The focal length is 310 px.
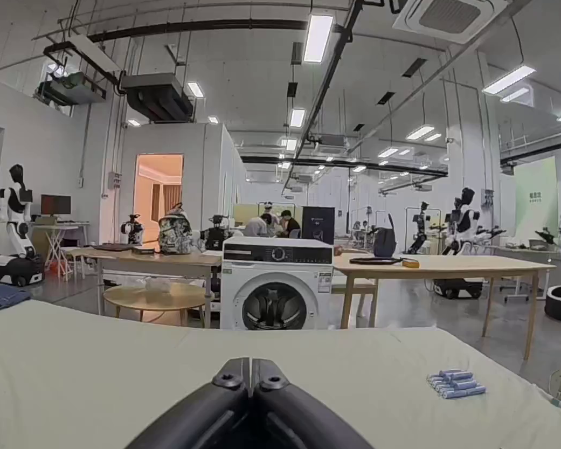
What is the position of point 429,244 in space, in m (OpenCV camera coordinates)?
(3.531, 0.471, 6.751)

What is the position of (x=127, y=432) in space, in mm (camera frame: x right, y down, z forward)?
(-277, 394, 441)

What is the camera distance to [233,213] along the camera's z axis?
8.098 meters

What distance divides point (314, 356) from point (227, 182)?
685.2cm

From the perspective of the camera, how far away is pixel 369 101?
9.367 m

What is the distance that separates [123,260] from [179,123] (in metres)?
5.696

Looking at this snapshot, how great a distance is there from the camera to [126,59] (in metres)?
5.448

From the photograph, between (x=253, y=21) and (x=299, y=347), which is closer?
(x=299, y=347)

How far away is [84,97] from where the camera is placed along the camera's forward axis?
518.8 cm

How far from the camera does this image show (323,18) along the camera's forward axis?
3203 mm

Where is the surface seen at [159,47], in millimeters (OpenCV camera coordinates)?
(-2962, -4548, 6540)

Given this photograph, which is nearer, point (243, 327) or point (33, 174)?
point (243, 327)

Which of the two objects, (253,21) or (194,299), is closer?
(194,299)

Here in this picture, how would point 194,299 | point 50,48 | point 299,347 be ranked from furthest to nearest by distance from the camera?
1. point 50,48
2. point 194,299
3. point 299,347

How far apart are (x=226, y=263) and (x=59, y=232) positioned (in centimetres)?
425.4

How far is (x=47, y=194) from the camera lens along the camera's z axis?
477.3 cm

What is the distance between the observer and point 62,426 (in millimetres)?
393

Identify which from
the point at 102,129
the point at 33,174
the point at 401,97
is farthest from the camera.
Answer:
the point at 401,97

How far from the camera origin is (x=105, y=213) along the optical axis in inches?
229.64

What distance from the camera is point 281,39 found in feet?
21.393

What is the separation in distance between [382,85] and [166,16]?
253.56 inches

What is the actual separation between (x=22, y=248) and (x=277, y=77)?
7.872 meters

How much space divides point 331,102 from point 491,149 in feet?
16.926
